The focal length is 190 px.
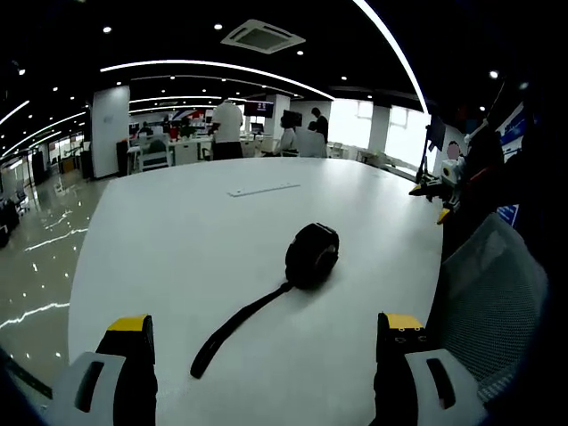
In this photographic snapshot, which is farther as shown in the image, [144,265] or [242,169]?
[242,169]

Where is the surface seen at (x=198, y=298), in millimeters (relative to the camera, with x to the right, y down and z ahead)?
(-114, 113, 217)

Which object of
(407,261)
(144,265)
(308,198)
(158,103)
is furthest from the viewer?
(158,103)

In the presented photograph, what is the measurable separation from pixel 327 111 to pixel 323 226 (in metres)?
7.013

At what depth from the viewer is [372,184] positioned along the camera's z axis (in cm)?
95.4

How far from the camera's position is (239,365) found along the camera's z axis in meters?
0.145

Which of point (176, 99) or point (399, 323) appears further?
point (176, 99)

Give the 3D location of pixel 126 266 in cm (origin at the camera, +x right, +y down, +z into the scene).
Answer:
(-26.8, 8.7, 23.0)

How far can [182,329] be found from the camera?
16.9 cm

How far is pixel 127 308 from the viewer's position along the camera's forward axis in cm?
16.5

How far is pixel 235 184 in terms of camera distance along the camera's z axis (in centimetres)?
65.6

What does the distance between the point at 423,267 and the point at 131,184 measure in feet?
3.284

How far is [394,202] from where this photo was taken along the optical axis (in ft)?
2.360

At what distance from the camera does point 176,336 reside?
158mm

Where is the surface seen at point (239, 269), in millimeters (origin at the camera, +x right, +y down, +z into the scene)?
(-69, 88, 280)

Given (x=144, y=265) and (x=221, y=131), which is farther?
(x=221, y=131)

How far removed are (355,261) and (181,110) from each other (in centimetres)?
734.4

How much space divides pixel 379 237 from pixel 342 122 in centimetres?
652.2

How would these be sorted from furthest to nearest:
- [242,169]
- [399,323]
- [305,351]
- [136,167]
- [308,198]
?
1. [136,167]
2. [242,169]
3. [308,198]
4. [305,351]
5. [399,323]

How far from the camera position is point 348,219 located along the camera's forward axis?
49.4 cm

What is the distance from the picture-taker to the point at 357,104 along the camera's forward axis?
5.258 metres

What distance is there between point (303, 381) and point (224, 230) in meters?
0.312

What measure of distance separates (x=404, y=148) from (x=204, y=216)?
19.284 feet
